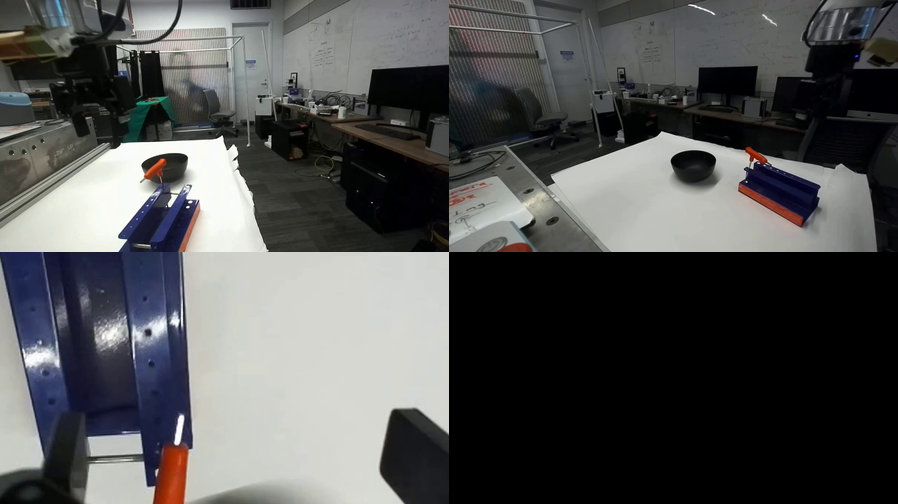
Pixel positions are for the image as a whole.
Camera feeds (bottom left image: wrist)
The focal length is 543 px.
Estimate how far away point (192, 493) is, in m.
0.504
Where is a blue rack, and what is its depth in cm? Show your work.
Location: (95, 320)
Edges: (20, 351), (186, 337)
Apparent size = sqrt((186 - 20)^2 + (351 - 337)^2) = 167 px
Real size ≈ 11.8 cm
Depth = focal length * real size / apparent size = 543 * 11.8 / 167 = 38.4 cm
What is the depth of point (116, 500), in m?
0.501
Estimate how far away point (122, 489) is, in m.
0.496
